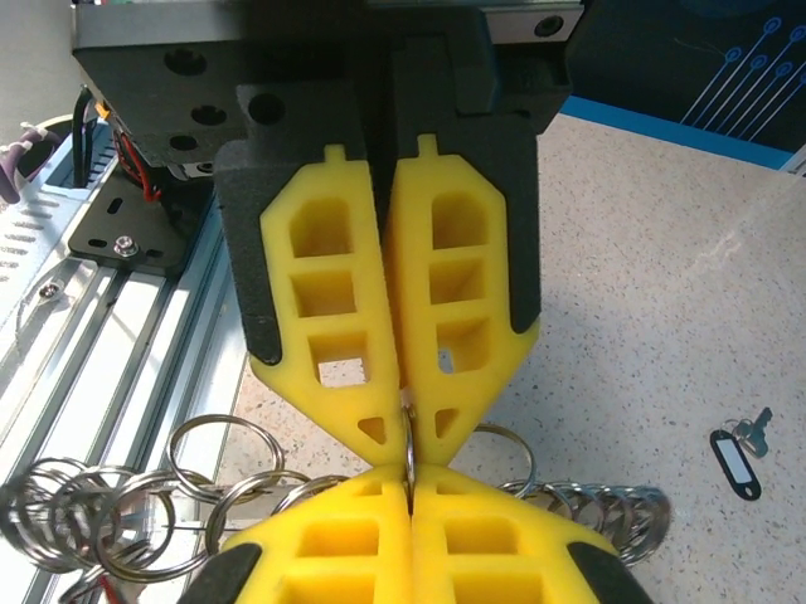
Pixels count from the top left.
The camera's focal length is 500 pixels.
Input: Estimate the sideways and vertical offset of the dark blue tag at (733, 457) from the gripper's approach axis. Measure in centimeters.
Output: right 22.8 and down 17.3
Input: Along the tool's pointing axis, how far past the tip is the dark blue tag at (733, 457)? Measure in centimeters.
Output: 19.2
